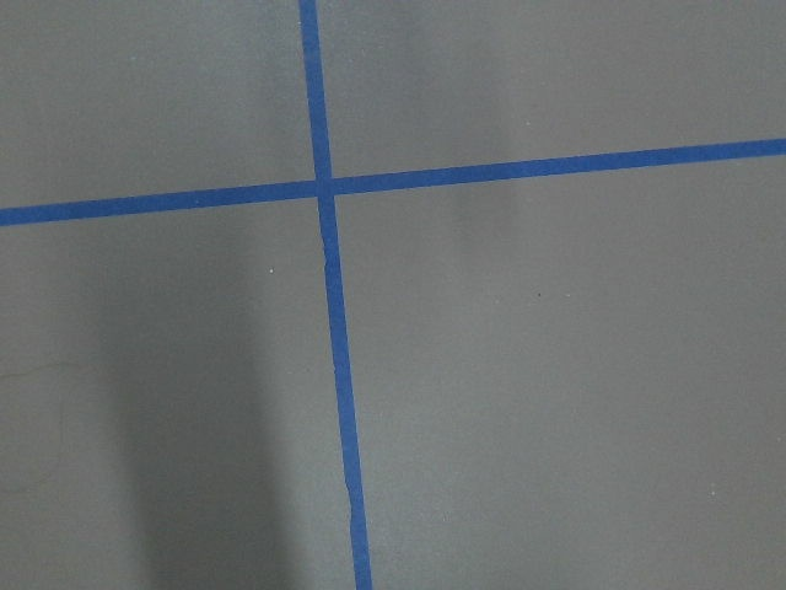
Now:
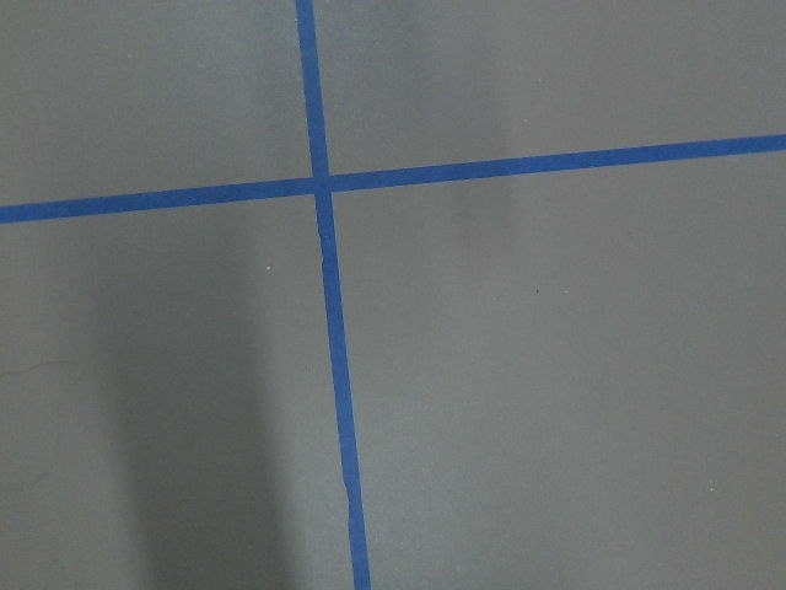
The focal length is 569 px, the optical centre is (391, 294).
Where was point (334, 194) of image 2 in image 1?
[337, 197]
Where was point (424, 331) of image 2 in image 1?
[426, 334]
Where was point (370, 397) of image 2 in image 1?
[372, 400]
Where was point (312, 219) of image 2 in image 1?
[315, 222]
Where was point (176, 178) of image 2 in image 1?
[179, 181]
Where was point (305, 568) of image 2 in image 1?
[306, 570]
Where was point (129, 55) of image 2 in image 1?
[132, 58]
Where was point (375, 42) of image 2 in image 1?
[378, 45]
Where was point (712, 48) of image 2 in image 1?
[715, 52]
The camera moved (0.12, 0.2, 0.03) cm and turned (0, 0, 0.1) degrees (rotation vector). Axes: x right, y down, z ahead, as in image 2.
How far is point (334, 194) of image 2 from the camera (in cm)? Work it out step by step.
In image 1: (337, 197)
Lens distortion: small
Corrected for the turn = (337, 197) rotated by (0, 0, -0.1) degrees = (337, 197)
Shift in x = 337 − 334 = 3 px, too small to triangulate
Depth ≈ 33.7 cm
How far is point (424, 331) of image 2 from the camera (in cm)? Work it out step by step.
In image 1: (426, 334)
Lens distortion: small
Corrected for the turn = (426, 334) rotated by (0, 0, -0.1) degrees = (426, 334)
Shift in y = 334 − 331 = 3 px, too small to triangulate
Depth ≈ 34.2 cm
